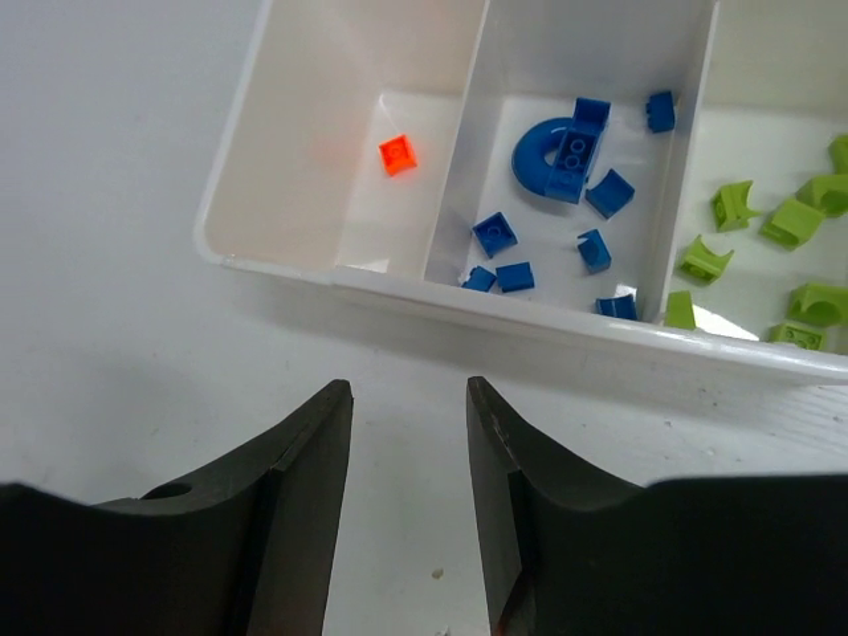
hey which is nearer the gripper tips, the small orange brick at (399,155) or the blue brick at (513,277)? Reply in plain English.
Of the small orange brick at (399,155) and the blue brick at (513,277), the one closer to the gripper's fingertips is the blue brick.

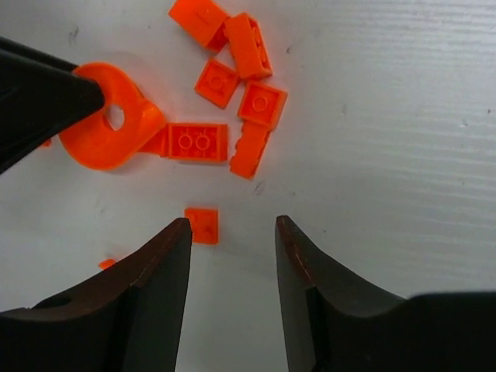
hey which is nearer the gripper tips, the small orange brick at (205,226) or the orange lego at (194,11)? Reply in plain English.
Of the small orange brick at (205,226) and the orange lego at (194,11), the one closer to the gripper's fingertips is the small orange brick.

